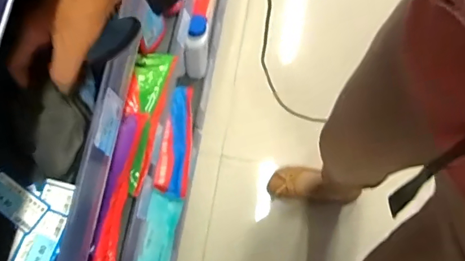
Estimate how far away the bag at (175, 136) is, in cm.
112.5
